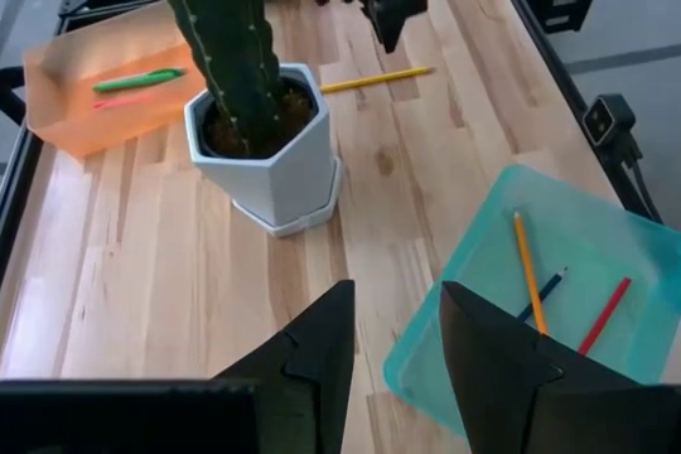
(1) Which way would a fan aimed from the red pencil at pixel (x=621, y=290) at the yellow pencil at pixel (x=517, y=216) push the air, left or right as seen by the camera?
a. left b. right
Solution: a
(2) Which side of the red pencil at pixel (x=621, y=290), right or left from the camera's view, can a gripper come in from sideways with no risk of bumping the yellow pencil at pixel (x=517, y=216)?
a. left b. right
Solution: b
